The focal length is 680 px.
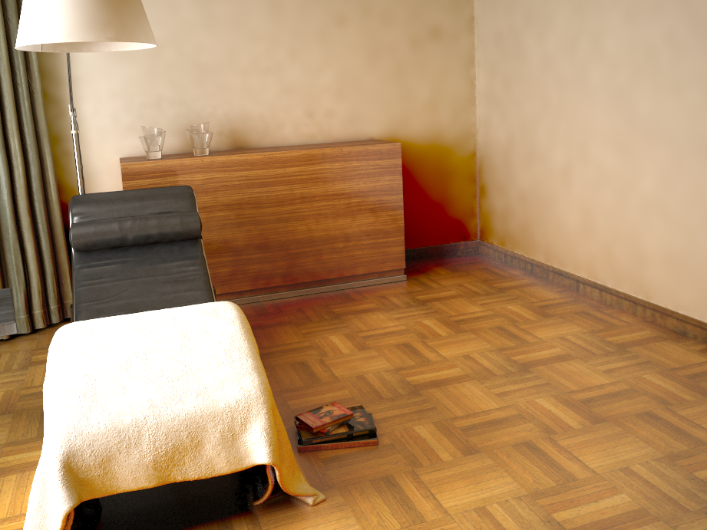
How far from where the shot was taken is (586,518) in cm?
198

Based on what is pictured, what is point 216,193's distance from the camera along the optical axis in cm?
389

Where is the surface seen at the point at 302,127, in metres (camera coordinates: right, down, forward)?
(-0.34, -0.91, 4.42)

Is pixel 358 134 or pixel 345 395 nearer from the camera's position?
pixel 345 395

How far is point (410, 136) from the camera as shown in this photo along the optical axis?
469 cm

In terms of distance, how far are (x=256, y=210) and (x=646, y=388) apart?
90.2 inches

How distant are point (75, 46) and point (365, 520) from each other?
1.90m

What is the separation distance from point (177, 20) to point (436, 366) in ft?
8.50

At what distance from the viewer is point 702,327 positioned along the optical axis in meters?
3.17

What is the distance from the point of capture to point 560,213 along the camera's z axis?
13.3 ft

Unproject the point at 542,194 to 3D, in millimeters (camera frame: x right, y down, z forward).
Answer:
(1181, -442, 4210)

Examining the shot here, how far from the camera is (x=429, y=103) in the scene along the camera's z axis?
468 centimetres

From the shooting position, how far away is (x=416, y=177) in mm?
4771

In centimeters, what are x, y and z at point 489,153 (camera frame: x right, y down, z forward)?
(96, -79, 474)

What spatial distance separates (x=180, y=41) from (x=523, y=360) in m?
2.73

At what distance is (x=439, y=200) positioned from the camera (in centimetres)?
487

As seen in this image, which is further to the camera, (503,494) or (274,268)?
(274,268)

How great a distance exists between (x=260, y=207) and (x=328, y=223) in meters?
0.43

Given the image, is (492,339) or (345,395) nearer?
(345,395)

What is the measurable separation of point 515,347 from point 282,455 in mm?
1536

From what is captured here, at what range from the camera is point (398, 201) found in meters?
4.28

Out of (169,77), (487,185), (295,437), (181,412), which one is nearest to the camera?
(181,412)

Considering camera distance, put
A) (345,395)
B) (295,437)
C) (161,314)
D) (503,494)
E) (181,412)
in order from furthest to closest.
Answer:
(345,395) > (295,437) > (161,314) > (503,494) > (181,412)
